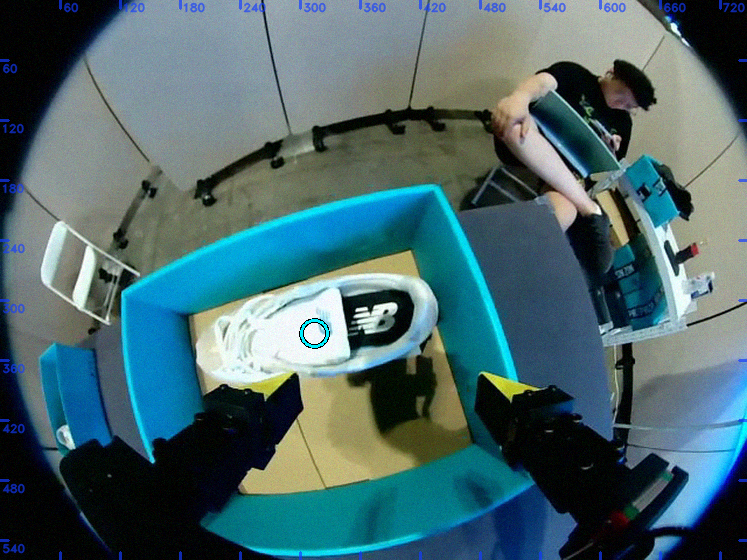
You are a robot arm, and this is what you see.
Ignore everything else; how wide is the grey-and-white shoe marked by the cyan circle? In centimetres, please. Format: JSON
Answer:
{"result_cm": 8.4}
